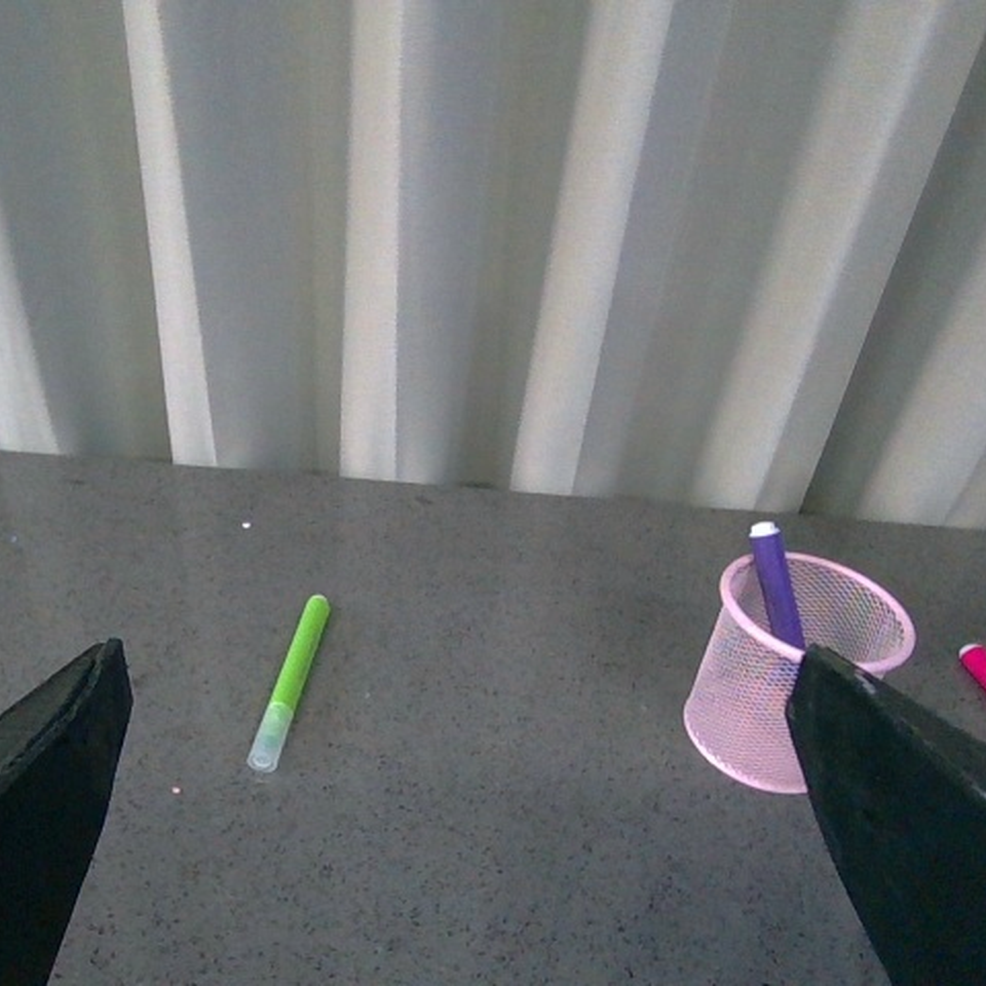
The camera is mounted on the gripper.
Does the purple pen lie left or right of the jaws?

Right

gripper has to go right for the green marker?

No

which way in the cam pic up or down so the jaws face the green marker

Down

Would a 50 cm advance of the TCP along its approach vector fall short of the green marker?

No

